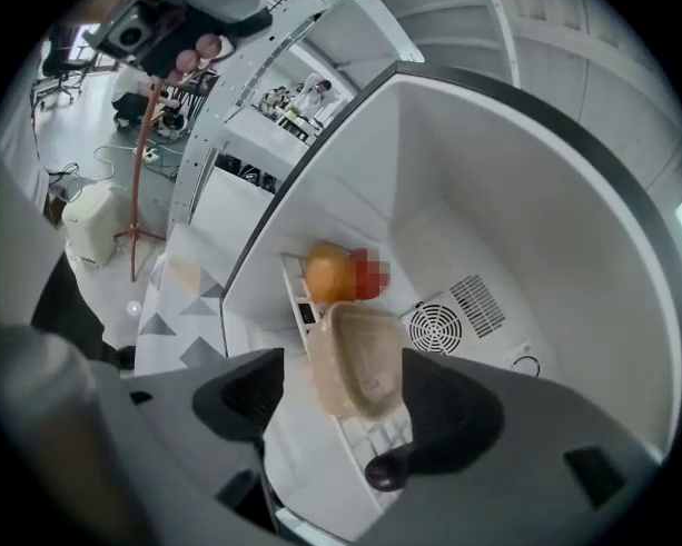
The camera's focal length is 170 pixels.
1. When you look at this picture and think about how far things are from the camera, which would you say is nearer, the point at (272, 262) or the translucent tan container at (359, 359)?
translucent tan container at (359, 359)
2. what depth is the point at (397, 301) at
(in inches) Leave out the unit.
10.8
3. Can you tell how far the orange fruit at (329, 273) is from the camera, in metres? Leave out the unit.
0.192
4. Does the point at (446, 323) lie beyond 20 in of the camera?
No
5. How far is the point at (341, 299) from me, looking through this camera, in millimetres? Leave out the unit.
194
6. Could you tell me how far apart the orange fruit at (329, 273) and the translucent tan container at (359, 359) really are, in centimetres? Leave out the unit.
9.8
